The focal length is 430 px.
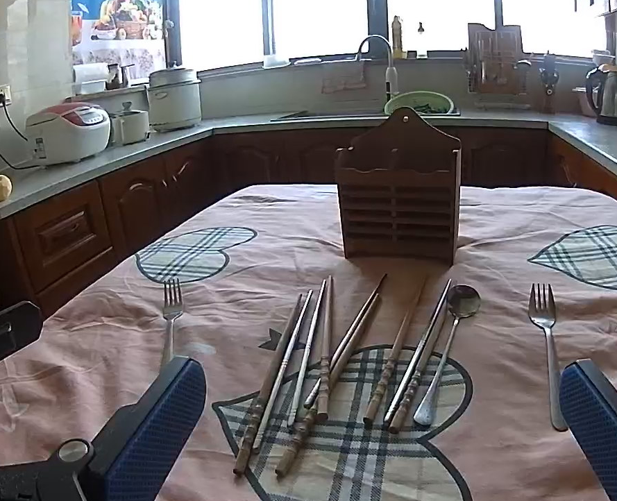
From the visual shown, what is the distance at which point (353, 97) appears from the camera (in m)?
2.077

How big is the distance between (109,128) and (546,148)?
166.4cm

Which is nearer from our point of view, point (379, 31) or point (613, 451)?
point (613, 451)

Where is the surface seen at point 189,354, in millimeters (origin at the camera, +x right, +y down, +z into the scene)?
(-114, 97, 385)

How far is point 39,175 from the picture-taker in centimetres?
122.8

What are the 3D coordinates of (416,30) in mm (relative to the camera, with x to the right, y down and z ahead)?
(517, -1130, 1928)

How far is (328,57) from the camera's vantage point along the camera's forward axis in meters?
2.112

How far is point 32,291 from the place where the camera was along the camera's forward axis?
3.294ft

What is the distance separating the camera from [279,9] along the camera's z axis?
2.134 meters

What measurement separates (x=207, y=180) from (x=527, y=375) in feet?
5.499

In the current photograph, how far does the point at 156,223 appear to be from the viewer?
1510mm

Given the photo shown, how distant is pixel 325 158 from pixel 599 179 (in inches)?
42.57

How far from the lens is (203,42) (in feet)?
7.597

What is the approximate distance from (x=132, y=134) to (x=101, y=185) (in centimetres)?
45.7

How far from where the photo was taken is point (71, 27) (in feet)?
5.187

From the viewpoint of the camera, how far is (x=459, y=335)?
14.43 inches

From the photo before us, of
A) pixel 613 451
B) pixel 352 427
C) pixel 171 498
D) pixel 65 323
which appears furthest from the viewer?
pixel 65 323

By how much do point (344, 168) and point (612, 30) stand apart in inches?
87.51

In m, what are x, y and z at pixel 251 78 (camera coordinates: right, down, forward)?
(-0.338, -0.940, 2.217)

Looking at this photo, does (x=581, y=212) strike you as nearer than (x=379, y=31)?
Yes

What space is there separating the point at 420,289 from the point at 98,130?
4.453 feet

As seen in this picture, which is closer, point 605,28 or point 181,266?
point 181,266

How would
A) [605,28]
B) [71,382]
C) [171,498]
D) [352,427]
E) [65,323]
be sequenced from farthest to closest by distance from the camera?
[605,28], [65,323], [71,382], [352,427], [171,498]
